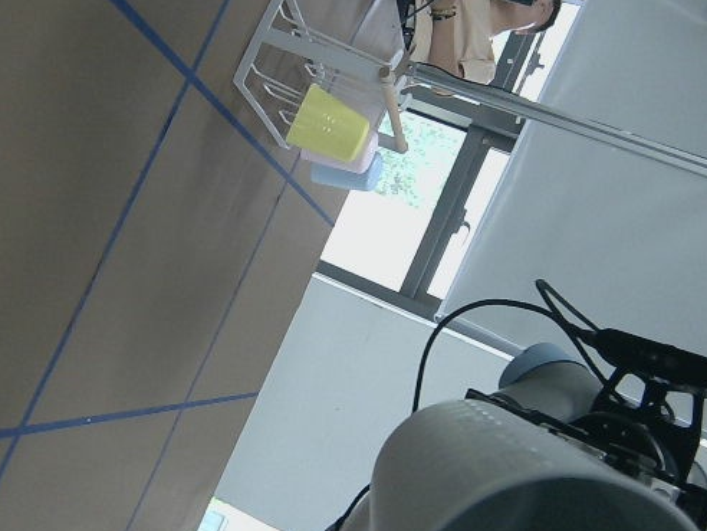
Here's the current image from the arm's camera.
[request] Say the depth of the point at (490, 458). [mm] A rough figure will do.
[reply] Approx. 172 millimetres.
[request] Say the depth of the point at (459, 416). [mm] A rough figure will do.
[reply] Approx. 211 millimetres.
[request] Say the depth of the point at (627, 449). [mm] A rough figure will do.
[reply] Approx. 470 millimetres.
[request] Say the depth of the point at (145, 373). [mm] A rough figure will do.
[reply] Approx. 869 millimetres.
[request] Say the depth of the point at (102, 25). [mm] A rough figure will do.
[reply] Approx. 535 millimetres.
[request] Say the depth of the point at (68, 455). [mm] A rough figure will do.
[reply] Approx. 761 millimetres.
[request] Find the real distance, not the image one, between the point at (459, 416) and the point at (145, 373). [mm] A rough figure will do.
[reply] Approx. 732 millimetres.
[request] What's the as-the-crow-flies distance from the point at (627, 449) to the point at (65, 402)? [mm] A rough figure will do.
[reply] Approx. 553 millimetres.
